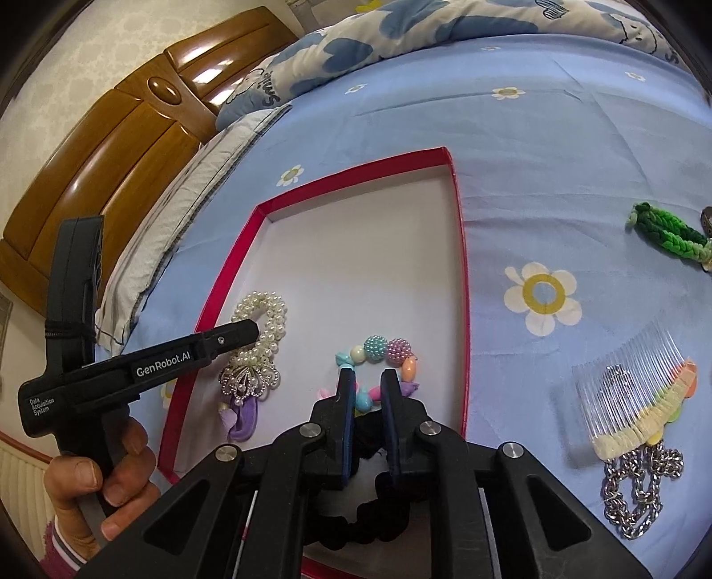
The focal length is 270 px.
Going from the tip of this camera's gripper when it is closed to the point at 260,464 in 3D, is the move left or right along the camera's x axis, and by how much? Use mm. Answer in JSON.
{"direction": "left", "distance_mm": 31}

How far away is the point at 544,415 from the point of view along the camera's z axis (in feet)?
0.327

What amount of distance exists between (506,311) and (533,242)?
0.172ft

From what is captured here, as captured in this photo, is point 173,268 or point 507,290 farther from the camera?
point 173,268

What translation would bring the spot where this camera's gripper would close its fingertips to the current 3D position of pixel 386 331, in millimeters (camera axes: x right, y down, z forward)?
(13, -22, 32)

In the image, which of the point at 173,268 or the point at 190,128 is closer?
the point at 173,268

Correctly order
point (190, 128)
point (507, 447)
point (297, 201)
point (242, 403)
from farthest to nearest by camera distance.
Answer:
1. point (190, 128)
2. point (297, 201)
3. point (242, 403)
4. point (507, 447)

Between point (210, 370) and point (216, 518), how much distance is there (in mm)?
189

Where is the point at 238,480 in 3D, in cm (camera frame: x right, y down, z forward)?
(-3.4, 4.8, 5.9)

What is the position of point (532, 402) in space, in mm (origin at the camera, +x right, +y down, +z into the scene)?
(81, 45, 106)

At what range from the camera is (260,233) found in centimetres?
28.2

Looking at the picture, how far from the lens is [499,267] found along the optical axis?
0.149 metres

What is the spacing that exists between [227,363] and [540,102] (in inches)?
16.76

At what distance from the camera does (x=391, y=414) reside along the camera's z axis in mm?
89

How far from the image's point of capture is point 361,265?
0.197 m

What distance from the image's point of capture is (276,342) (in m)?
0.194

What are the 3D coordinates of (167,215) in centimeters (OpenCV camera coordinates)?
(-41.2, -19.3, 45.1)

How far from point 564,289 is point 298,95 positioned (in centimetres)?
85.6

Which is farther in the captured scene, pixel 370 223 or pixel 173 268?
pixel 173 268

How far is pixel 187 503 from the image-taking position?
46 mm

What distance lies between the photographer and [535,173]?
167 mm

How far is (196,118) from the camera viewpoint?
0.721 meters

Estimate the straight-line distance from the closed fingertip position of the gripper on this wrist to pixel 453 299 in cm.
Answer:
7.0

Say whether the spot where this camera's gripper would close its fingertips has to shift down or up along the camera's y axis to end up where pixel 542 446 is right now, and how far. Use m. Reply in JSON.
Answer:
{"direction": "down", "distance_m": 0.028}

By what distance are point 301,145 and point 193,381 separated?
1.251 ft

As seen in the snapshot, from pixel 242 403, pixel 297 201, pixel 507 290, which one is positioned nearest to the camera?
pixel 507 290

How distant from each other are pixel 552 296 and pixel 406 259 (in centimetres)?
9.7
